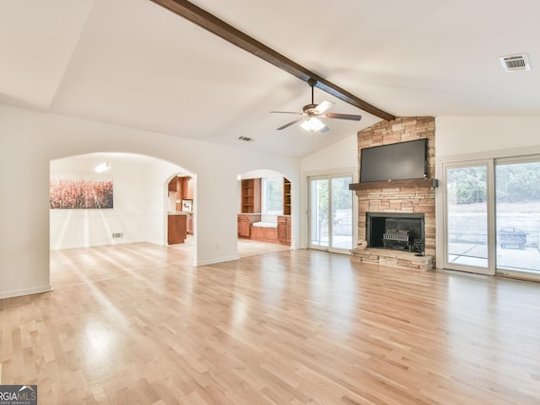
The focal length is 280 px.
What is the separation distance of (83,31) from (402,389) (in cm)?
418

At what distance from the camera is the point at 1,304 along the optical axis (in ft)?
12.7

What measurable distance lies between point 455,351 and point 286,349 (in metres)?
1.52

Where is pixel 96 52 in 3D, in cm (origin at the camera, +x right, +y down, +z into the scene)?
(-192, -167, 321)

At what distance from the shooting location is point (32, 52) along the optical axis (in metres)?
2.77

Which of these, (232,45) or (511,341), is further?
(232,45)

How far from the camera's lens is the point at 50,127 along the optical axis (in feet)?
14.8

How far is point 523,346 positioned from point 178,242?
346 inches

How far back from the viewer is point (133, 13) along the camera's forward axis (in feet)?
8.89

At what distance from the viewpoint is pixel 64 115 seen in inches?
181

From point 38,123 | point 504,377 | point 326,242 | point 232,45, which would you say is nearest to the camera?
point 504,377

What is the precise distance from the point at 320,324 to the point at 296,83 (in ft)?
11.2

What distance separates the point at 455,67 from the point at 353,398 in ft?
12.0

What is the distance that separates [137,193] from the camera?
1002cm

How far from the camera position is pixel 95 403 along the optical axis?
1920 millimetres

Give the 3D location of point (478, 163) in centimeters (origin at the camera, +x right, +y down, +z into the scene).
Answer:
(400, -75, 525)

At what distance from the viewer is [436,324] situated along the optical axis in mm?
3038

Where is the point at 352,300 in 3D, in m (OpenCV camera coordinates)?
(1.16, 1.36, 3.88)

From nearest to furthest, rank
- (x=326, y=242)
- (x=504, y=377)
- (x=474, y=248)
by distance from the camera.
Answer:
(x=504, y=377) < (x=474, y=248) < (x=326, y=242)

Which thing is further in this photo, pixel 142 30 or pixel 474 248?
pixel 474 248

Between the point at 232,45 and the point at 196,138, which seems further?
the point at 196,138

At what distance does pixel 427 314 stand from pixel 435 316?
8 cm

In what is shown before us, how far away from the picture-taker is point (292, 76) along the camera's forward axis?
4083 mm
